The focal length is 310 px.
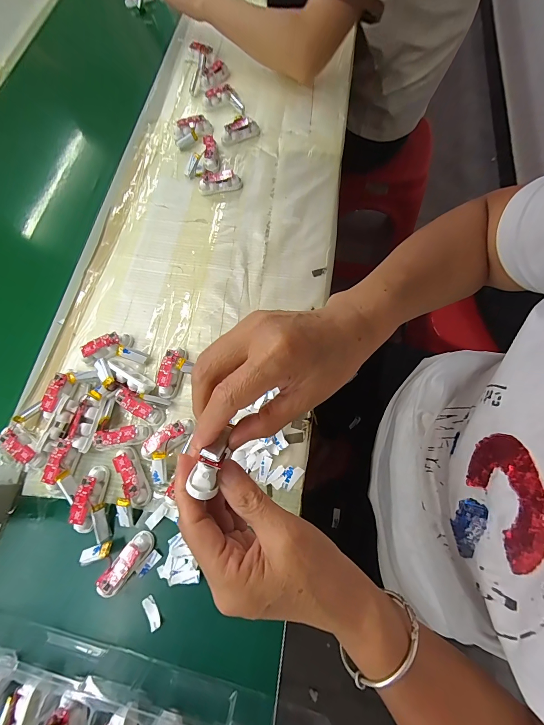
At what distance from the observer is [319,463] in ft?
2.000

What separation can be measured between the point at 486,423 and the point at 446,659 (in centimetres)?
17.4

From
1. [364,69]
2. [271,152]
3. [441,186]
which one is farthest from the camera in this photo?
[441,186]

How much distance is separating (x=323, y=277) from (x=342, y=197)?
24.34 inches

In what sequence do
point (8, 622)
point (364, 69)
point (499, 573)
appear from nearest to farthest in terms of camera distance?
point (499, 573) → point (8, 622) → point (364, 69)

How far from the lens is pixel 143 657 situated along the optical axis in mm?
280

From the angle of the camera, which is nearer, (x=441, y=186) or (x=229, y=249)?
(x=229, y=249)

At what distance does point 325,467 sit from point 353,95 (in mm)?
774

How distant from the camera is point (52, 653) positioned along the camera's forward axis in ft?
0.927

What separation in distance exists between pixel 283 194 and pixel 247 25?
310 mm

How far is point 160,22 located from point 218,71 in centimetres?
33.9

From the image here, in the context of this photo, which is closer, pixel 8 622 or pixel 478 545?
pixel 478 545

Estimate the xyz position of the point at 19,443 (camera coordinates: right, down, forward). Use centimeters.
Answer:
(-26.7, 8.6, 33.3)

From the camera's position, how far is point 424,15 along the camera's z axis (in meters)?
0.547

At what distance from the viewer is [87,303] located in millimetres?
410

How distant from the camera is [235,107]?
1.679 ft

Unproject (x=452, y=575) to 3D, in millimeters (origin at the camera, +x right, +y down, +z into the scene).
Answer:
(186, 220, 324)

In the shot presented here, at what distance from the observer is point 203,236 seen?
1.433 feet

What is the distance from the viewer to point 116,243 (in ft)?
1.441

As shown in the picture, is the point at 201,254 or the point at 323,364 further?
the point at 201,254

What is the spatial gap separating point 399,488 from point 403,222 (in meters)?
0.860

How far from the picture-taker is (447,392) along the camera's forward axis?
0.377 meters

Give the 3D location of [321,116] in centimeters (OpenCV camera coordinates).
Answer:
(8.0, -39.5, 50.6)
